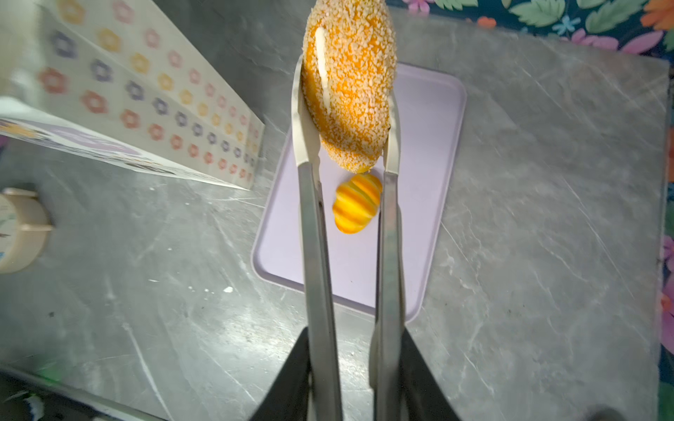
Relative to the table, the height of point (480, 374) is 0 centimeters.
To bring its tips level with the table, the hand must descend 28 centimeters.
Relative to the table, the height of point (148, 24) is 23 centimeters.
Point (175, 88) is 19 centimeters above the table.
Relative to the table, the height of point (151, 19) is 23 centimeters.
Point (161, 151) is 19 centimeters above the table.
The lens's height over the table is 38 centimeters.
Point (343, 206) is 4 centimeters above the table.
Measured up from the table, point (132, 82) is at 23 centimeters.
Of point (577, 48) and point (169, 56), point (169, 56) is higher.
